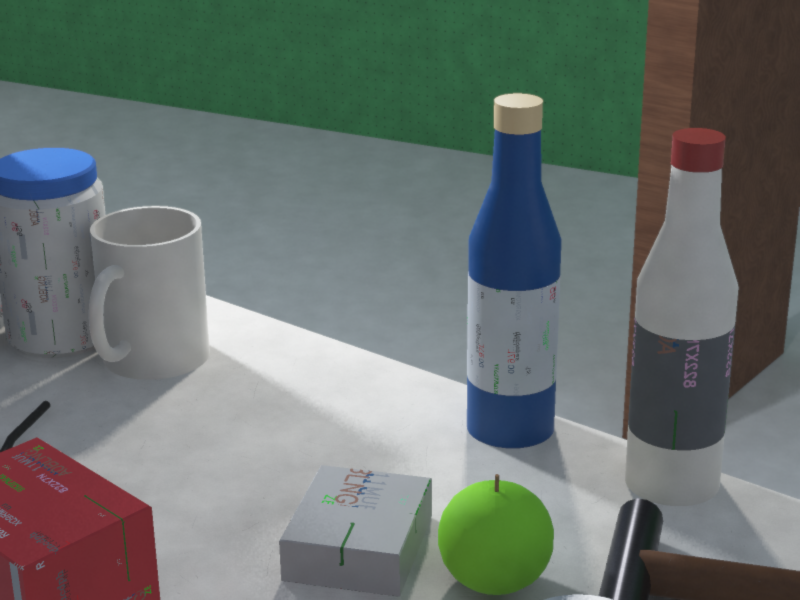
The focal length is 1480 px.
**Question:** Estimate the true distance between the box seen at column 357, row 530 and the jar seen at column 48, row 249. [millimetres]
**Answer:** Somewhere around 364 mm.

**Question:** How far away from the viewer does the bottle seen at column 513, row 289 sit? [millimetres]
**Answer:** Around 940 mm.

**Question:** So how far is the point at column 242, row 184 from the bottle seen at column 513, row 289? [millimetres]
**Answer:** 3295 mm

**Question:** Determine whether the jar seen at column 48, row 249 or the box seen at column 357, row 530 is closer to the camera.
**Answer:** The box is closer.

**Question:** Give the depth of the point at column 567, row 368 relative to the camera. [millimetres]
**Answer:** That's 3132 mm.

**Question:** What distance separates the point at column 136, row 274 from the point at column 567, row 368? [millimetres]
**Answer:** 2159 mm or so.

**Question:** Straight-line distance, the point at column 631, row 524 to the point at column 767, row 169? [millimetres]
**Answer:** Straight line: 2116 mm.

